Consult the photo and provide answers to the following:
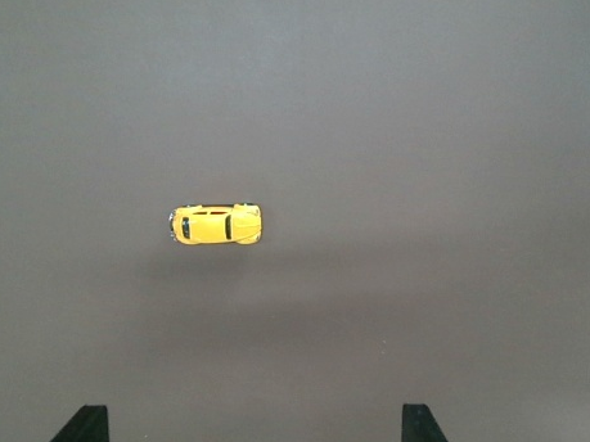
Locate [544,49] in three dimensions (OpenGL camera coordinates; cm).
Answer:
(29.6, 20.4, -59.3)

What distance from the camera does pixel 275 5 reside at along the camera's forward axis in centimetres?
57.1

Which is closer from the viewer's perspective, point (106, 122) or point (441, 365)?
point (106, 122)

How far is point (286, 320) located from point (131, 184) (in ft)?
0.84

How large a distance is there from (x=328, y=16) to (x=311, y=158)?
165 millimetres

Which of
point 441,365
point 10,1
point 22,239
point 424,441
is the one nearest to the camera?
point 424,441

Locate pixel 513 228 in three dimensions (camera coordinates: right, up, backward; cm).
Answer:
(27.6, -0.9, -63.3)

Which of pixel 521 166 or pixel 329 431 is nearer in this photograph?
pixel 521 166

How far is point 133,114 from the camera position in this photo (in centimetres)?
58.6

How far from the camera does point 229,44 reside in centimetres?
57.6

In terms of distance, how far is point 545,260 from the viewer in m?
0.64

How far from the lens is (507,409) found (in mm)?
679

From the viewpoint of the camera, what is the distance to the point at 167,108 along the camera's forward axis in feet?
1.93

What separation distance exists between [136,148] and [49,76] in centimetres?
12.8

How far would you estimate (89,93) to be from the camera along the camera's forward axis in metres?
0.58

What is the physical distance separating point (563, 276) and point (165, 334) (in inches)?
20.55

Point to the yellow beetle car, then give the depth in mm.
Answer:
(216,225), 583 mm

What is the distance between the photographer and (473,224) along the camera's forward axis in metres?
0.63
